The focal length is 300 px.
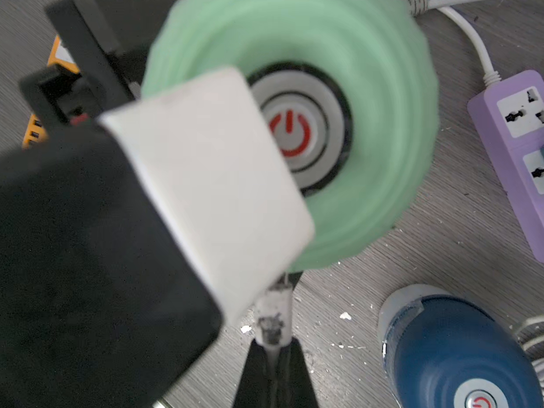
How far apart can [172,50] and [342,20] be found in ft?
0.119

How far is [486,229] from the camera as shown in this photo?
0.277 metres

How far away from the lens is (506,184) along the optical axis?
0.266 meters

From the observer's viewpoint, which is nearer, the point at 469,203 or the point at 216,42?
the point at 216,42

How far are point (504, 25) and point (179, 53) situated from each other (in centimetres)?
35.1

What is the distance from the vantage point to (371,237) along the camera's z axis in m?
0.079

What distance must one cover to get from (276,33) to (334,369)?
315 millimetres

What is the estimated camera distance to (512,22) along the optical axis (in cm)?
27.1

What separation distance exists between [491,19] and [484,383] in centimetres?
30.0

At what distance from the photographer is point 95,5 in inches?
3.72

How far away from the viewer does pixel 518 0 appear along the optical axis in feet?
0.886

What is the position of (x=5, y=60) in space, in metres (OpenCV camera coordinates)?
(-0.353, -0.179, 0.390)

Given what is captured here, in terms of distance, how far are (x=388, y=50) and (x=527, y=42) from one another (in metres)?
0.325

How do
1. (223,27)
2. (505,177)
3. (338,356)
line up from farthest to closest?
(338,356) → (505,177) → (223,27)

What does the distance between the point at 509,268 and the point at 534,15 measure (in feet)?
0.746

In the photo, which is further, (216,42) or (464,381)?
(464,381)

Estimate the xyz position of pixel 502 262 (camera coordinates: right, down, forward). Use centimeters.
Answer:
(21.6, 5.0, 27.4)

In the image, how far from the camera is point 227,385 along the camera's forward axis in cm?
32.8

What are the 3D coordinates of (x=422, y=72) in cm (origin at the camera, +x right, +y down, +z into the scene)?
(3.4, -2.8, 6.5)

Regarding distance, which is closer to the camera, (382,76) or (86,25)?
(382,76)

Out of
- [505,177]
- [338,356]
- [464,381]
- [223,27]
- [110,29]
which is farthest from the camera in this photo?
[338,356]

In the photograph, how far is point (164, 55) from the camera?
2.50 inches

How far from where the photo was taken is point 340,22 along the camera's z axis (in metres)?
0.059
